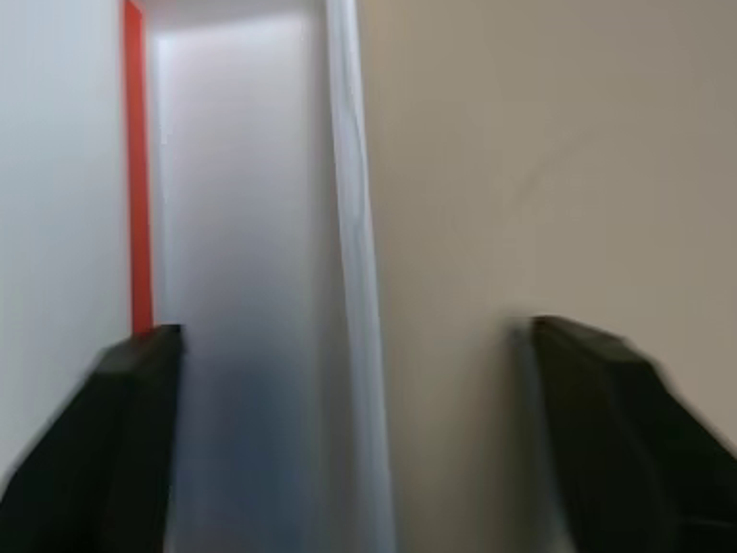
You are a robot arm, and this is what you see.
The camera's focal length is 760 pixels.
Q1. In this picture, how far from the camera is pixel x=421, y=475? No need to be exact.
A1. around 126 mm

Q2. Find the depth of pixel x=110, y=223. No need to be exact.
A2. around 132 mm

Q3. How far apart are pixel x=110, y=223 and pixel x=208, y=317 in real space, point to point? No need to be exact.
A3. around 25 mm

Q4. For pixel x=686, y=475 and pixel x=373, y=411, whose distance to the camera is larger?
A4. pixel x=373, y=411

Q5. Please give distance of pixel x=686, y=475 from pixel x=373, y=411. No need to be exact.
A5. around 57 mm

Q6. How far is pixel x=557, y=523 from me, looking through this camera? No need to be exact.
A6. around 126 mm

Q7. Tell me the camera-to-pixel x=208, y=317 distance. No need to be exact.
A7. around 127 mm

